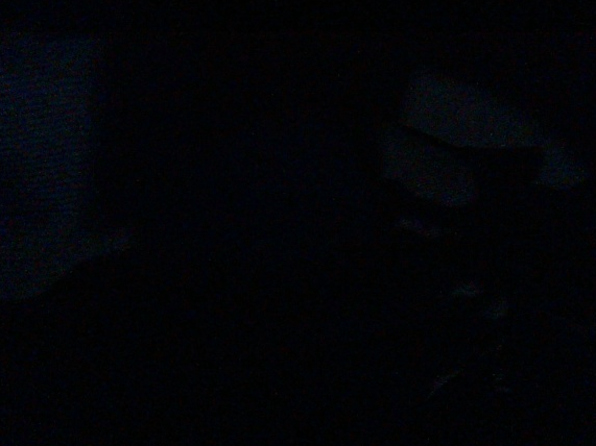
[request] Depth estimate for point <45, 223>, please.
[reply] 9.4 cm.
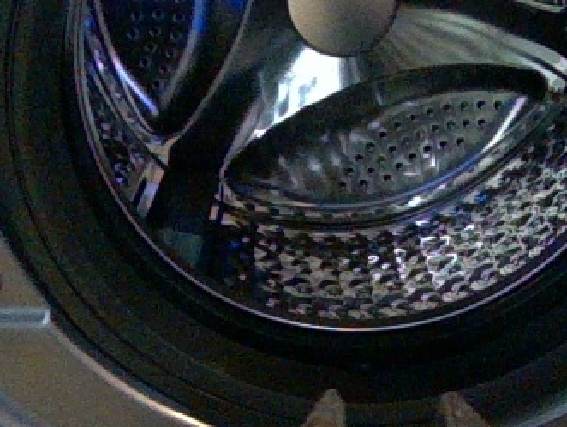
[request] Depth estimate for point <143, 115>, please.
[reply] 77.0 cm.
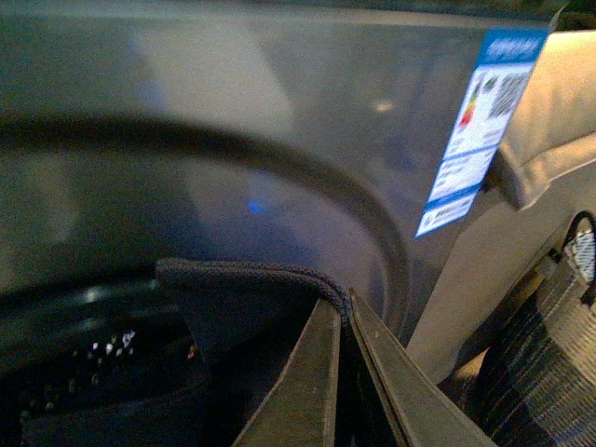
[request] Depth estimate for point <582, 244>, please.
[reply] 57.1 cm.
